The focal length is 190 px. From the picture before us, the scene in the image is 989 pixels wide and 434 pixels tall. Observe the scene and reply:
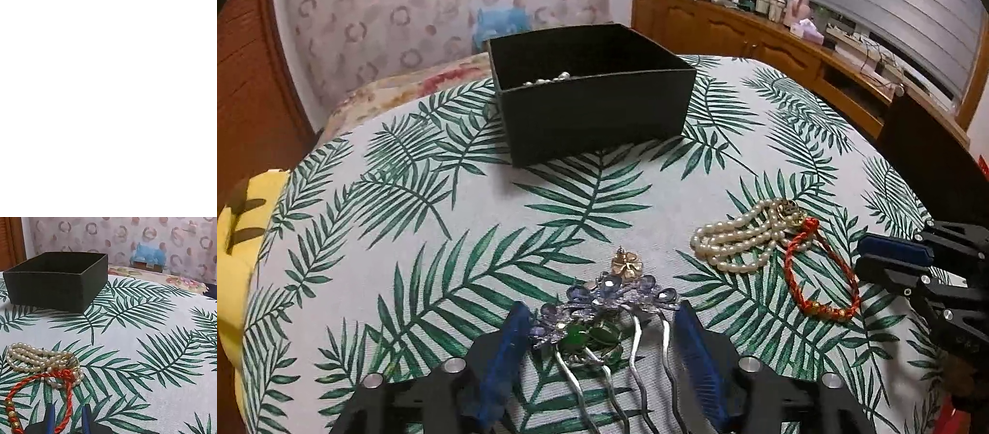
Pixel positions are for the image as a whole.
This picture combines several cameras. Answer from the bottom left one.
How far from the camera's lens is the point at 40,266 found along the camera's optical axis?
1.079 ft

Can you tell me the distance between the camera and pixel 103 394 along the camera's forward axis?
0.480 feet

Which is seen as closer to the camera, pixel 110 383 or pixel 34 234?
pixel 110 383

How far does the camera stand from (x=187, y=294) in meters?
0.34

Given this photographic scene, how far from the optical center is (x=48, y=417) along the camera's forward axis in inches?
3.59

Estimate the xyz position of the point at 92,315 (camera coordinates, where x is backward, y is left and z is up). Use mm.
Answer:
(-247, 20, 12)

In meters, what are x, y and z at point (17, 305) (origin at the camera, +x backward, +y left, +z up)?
(-0.270, 0.140, 0.036)

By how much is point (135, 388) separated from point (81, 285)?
13.6cm

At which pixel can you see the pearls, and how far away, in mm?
(38, 359), 171 mm

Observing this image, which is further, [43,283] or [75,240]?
[75,240]

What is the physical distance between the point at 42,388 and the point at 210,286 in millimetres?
1484

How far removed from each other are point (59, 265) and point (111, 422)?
0.995 ft

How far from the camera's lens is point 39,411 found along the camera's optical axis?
127 millimetres

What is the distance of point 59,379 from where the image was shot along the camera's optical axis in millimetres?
154

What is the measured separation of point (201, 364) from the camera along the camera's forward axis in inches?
7.34

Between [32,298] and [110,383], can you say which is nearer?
[110,383]

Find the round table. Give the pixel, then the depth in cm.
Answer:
[176, 371], 17.5 cm

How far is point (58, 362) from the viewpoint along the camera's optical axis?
6.44 inches

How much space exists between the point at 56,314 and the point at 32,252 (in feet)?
7.63

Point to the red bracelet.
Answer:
(38,398)
